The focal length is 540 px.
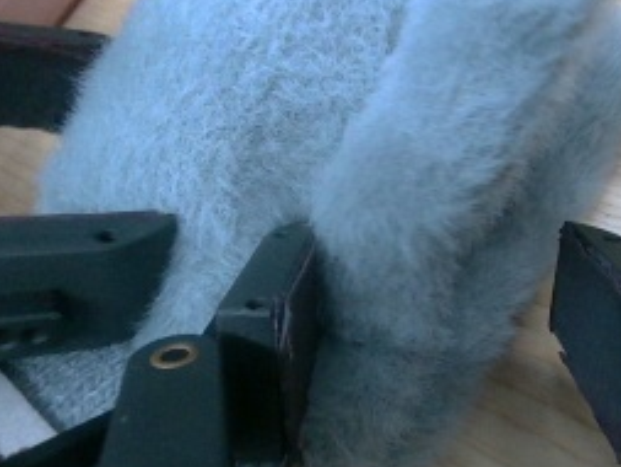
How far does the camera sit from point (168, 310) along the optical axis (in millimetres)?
109

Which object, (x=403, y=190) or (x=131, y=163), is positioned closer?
(x=403, y=190)

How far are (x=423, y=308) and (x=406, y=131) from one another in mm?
34

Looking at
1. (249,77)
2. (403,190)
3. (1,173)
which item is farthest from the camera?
(1,173)

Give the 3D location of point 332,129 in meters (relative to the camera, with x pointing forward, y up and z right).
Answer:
(0.107, 0.021, 0.005)

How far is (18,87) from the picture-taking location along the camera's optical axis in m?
0.137

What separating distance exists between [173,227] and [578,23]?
85 mm

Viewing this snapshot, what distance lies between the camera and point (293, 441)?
7.8 centimetres

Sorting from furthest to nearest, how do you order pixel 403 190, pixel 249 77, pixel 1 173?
1. pixel 1 173
2. pixel 249 77
3. pixel 403 190

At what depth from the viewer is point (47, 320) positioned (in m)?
0.096

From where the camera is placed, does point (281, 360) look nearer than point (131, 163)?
Yes

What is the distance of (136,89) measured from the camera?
128mm

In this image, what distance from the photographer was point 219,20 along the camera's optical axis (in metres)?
0.120

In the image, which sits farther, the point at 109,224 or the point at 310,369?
the point at 109,224

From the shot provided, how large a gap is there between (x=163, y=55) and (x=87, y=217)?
0.042 metres

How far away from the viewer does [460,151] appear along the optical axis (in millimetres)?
80

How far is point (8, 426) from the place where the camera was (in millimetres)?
113

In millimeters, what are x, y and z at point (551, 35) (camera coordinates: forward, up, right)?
(75, 30, 36)

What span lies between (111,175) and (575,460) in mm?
117

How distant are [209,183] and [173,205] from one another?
0.037 ft

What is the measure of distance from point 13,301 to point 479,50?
0.085 metres

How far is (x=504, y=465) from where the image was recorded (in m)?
0.104

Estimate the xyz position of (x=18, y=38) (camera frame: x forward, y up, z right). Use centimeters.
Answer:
(12.9, 4.3, -6.4)
